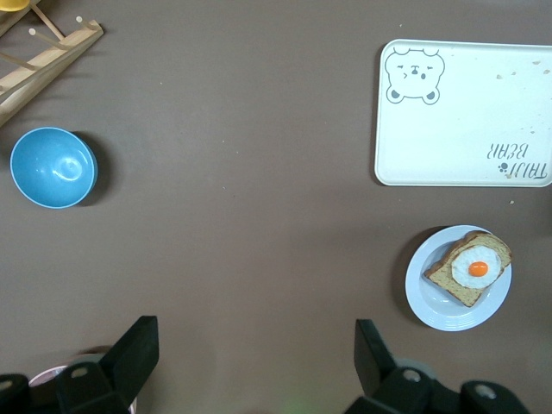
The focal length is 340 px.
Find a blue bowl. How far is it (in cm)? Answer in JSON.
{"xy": [54, 167], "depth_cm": 58.7}
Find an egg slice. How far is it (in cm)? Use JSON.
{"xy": [476, 267], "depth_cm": 61.1}
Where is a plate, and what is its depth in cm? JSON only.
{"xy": [464, 120], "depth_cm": 64.3}
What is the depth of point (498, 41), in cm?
62.7
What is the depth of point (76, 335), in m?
0.65
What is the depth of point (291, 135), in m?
0.62
